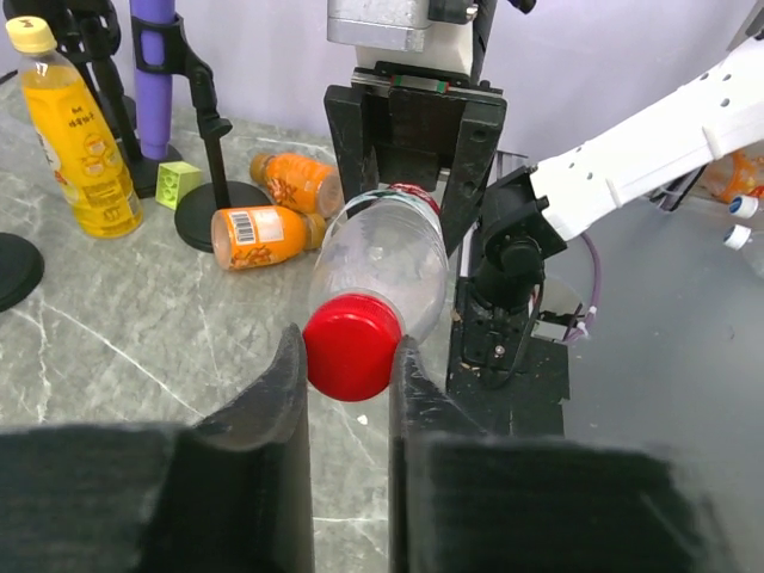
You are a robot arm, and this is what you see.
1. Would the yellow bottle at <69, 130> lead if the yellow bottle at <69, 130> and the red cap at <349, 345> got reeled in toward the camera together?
no
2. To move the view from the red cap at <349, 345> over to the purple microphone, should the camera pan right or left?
left
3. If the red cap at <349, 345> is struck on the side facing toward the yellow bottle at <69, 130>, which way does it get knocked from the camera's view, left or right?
right
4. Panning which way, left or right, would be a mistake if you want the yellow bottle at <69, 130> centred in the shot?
right
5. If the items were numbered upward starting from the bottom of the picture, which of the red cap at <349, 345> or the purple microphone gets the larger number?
the purple microphone
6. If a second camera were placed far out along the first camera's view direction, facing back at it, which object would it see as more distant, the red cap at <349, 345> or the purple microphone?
the red cap
